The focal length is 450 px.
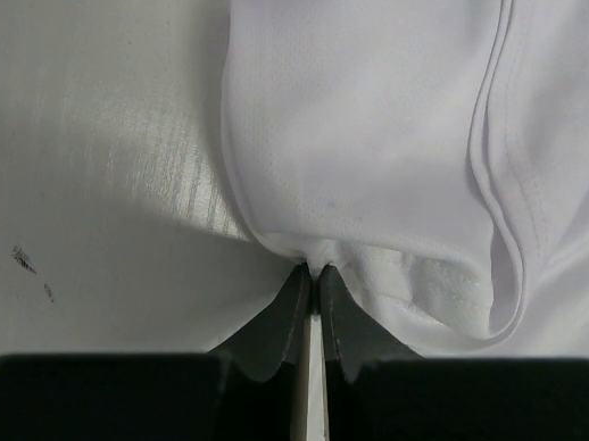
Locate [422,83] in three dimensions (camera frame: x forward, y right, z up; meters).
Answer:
(0.158, 0.046, 0.049)

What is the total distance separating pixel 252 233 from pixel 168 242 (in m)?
0.03

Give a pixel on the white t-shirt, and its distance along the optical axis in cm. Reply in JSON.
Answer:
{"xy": [408, 115], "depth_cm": 15.8}

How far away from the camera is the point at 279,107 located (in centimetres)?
13.3

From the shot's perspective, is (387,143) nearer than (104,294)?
No

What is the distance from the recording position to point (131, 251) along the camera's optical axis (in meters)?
0.13

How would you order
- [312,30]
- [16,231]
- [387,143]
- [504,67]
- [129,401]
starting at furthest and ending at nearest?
[504,67] → [387,143] → [312,30] → [16,231] → [129,401]

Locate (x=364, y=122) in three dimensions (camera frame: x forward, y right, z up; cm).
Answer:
(14.9, 2.4, 3.3)

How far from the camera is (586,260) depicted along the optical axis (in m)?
0.22

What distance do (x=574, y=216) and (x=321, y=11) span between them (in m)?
0.16

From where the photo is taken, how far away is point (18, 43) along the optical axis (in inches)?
4.20

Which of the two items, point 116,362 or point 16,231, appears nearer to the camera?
point 116,362

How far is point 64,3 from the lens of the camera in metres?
0.11

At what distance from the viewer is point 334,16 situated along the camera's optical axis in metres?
0.14

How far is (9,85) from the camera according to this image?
10.7 centimetres

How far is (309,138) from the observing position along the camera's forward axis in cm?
13.8

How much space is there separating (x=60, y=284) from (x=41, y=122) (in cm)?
4.1

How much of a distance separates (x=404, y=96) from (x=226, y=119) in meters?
0.07
